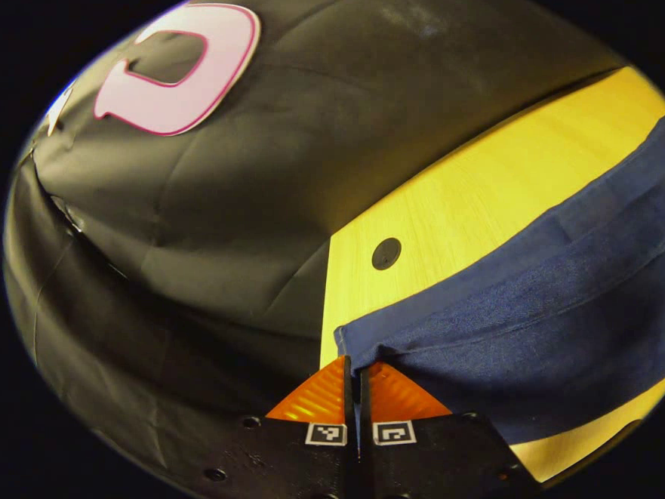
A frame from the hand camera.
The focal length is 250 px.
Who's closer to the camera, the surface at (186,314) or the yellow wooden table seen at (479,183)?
The yellow wooden table seen at (479,183)
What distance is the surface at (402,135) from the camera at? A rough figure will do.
31 centimeters
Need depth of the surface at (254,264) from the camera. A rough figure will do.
53 centimeters
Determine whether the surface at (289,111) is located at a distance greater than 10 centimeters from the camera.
Yes
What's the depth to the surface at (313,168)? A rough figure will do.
36 centimeters
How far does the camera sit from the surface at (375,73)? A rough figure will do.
23 centimeters
